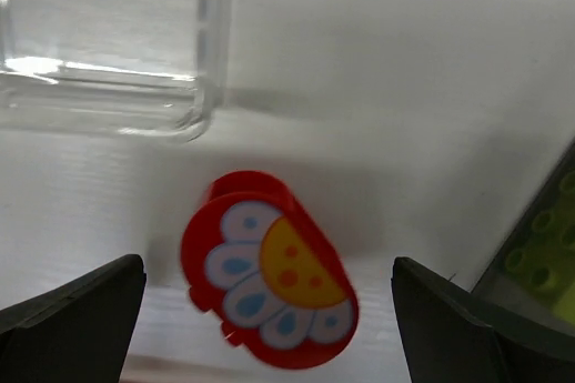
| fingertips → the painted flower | 0.9 in. |
